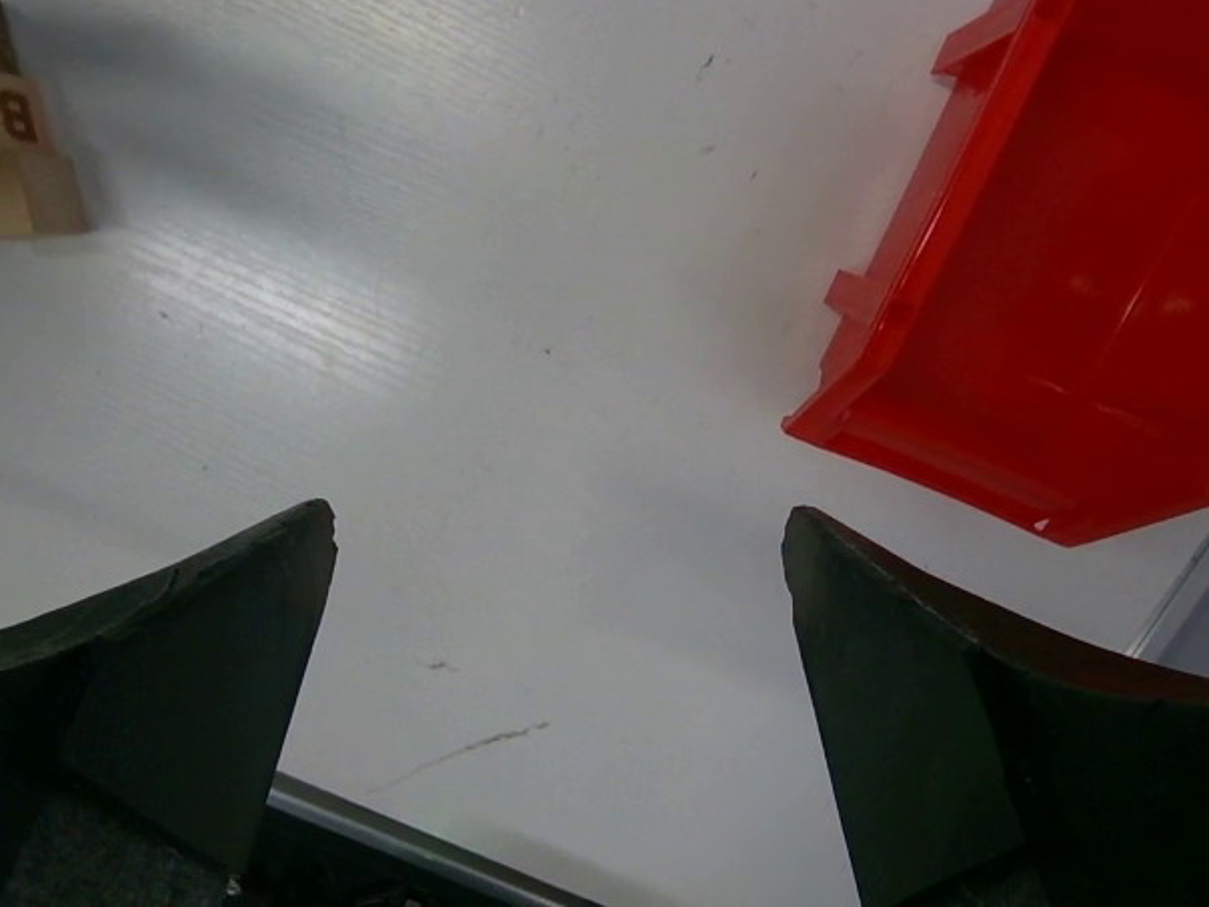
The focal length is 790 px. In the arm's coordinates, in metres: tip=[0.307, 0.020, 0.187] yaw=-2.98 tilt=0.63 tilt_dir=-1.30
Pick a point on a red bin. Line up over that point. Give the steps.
Red bin: pixel (1049, 307)
Spot straight below the gripper: (608, 362)
Gap right in the image ≈ 0.170 m
Gap up in the image ≈ 0.025 m
Image right, in the arm's axes = (cos(yaw), sin(yaw)) = (cos(-2.98), sin(-2.98)) = (-0.987, -0.161)
Image up, in the arm's axes = (-sin(yaw), cos(yaw)) = (0.161, -0.987)
Move = gap right × image right + gap up × image up = 0.170 × (-0.987, -0.161) + 0.025 × (0.161, -0.987) = (-0.164, -0.052) m
Goal = tip + move = (0.307, 0.020) + (-0.164, -0.052) = (0.143, -0.032) m
Distance to move = √((-0.164)² + (-0.052)²) = 0.172 m
Lined up to begin with (within 0.02 m)? 0.172 ≥ 0.02, so no
